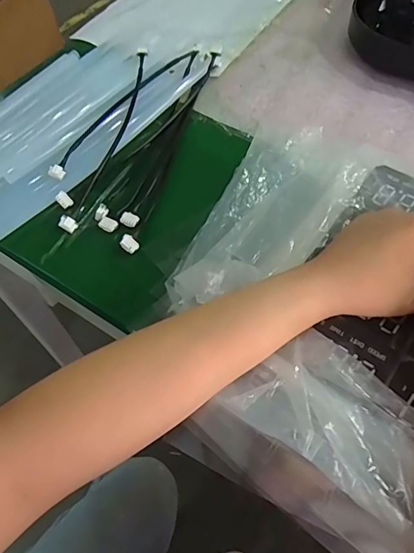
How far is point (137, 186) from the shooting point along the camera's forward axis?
41.4 cm

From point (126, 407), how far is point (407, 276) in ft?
0.65

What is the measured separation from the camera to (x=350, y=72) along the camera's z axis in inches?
18.82

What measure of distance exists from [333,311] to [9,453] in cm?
21.7

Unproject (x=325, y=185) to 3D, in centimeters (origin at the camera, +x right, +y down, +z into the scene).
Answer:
(10.4, -8.0, 38.2)

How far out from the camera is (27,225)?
39.6 centimetres

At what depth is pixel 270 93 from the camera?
46.1cm

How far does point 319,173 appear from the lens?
392 millimetres

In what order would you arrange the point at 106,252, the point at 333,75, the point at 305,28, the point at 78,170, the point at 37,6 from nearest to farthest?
1. the point at 106,252
2. the point at 78,170
3. the point at 333,75
4. the point at 305,28
5. the point at 37,6

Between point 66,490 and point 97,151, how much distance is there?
0.30 meters

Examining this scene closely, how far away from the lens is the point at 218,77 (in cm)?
48.6

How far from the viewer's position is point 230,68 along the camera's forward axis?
49.1 centimetres

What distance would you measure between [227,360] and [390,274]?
120mm

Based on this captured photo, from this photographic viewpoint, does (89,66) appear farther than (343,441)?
Yes

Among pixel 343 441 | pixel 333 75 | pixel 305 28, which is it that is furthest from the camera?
pixel 305 28

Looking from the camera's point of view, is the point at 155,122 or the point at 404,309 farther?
the point at 155,122

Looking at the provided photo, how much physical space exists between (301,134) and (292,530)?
847 mm

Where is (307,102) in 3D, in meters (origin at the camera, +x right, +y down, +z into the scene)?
(0.102, -0.176, 0.444)

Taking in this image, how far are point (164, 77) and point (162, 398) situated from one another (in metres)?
0.37

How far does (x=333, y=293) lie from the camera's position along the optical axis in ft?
0.95

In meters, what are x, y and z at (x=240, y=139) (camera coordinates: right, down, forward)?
(0.034, -0.142, 0.455)

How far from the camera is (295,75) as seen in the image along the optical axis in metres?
0.47

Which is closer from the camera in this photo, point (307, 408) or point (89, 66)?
point (307, 408)
